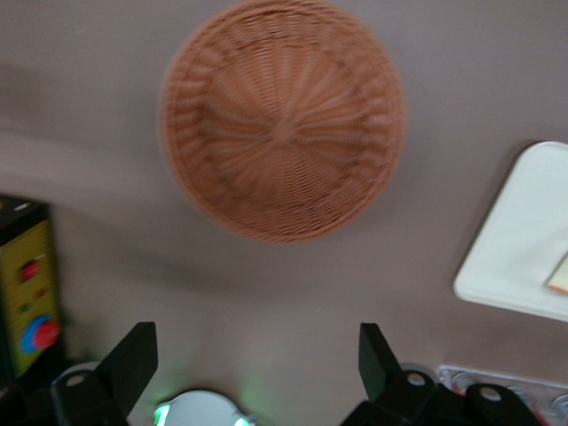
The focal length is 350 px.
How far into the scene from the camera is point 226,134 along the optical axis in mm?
465

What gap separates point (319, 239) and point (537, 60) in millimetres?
360

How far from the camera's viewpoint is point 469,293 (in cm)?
56.0

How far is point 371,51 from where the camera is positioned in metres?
0.389

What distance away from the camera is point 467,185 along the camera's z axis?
0.489 metres

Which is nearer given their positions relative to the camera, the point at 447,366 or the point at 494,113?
the point at 494,113

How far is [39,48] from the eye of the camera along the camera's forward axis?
0.434 m

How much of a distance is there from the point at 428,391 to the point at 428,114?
42.4 centimetres

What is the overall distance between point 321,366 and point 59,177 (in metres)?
0.543

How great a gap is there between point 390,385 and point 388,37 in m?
0.423

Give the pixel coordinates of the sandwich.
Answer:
(559, 276)

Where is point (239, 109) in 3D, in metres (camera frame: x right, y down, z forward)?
(-0.062, -0.142, 0.452)

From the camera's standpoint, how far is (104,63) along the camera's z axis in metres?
0.438

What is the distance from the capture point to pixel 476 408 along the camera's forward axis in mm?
91

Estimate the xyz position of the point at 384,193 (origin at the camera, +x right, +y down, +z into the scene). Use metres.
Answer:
(0.142, -0.036, 0.497)

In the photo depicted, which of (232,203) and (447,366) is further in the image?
(447,366)

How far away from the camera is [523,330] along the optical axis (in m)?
0.592

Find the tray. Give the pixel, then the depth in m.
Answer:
(515, 240), 0.519 m

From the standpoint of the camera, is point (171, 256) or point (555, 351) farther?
point (555, 351)
